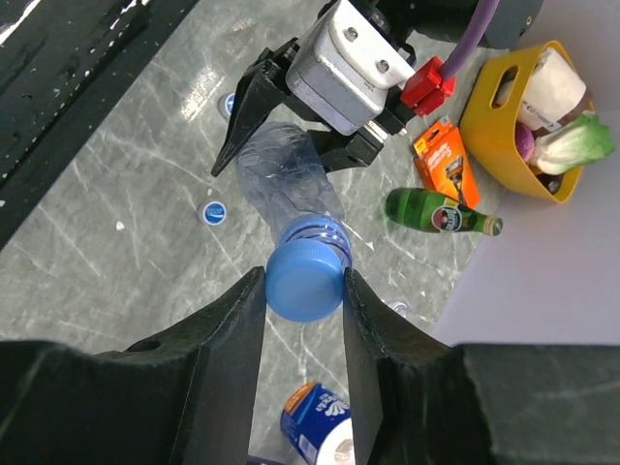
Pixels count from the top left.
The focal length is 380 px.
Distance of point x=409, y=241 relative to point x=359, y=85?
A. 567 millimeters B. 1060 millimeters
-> A
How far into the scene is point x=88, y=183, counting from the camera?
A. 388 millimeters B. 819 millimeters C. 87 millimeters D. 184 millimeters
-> A
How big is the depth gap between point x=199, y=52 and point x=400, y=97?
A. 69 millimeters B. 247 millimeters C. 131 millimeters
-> B
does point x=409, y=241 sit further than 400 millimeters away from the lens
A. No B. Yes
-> B
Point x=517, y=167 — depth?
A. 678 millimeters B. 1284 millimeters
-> A
